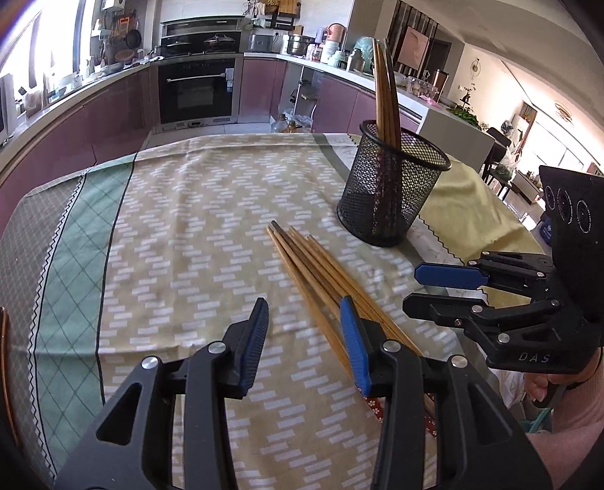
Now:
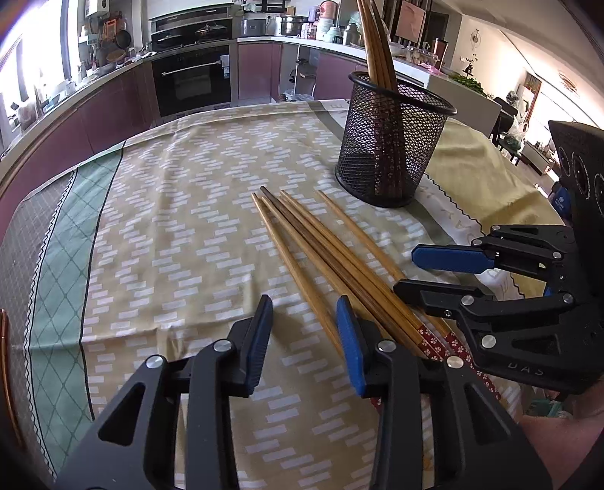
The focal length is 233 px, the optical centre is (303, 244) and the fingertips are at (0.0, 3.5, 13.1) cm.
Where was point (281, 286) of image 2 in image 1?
[290, 314]
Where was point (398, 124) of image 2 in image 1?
[398, 176]
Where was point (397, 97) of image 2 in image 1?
[400, 155]
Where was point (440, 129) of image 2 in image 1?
[434, 181]
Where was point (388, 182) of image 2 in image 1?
[384, 224]
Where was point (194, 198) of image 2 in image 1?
[209, 226]
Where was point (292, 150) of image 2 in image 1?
[299, 186]
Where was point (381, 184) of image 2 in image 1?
[378, 225]
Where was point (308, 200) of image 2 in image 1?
[314, 237]
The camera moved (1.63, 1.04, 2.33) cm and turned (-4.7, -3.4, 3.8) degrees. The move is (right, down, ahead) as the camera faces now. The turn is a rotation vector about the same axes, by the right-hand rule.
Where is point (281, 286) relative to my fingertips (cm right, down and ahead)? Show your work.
Same point in image 1: (290, 314)
Lens distortion: small
Corrected for the turn = (290, 314) rotated by (4.7, 3.4, -3.8) degrees = (308, 294)
Parallax in x = 308 - 281 = 27 px
Pixels from centre = 308 - 303 = 5 px
Depth = (focal length * move right - pixels from centre * move ahead) / parallax = (233 * 1.63 - 5 * 2.33) / 27 = (379.79 - 11.65) / 27 = 368.14 / 27 = 13.6 cm
Right of the camera = (x - centre x) * depth / focal length = (281 - 303) * 13.6 / 233 = -1.3 cm
Down from the camera = (y - centre y) * depth / focal length = (286 - 244) * 13.6 / 233 = 2.5 cm
From the fingertips = (right, down, depth) - fingertips = (-1.3, 2.5, 13.6) - (0.0, 3.5, 13.1) = (-1.3, -1.0, 0.5) cm
Between the fingers? maybe
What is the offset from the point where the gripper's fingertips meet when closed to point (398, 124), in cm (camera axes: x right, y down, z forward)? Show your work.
Same point in image 1: (398, 176)
Lens distortion: too large to triangulate
Depth ~ 13.3 cm
Right of the camera ~ 6.4 cm
Down from the camera ~ -8.1 cm
From the fingertips = (right, down, depth) - fingertips = (6.4, -8.1, 13.3) - (0.0, 3.5, 13.1) = (6.4, -11.6, 0.2) cm
Between the fingers? no
